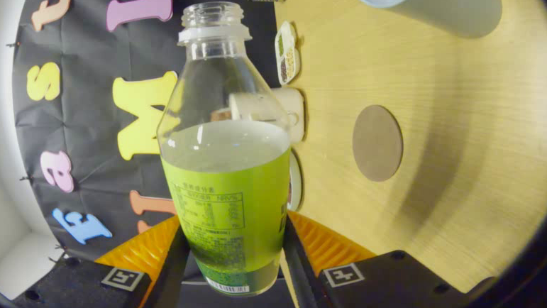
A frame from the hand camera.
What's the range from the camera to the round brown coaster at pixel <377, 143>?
approx. 26.0cm

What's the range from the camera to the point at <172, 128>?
approx. 8.4cm

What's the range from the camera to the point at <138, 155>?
approx. 72.8cm

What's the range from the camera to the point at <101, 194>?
approx. 75.7cm

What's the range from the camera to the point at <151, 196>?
approx. 78.7cm

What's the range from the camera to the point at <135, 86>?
approx. 64.6cm

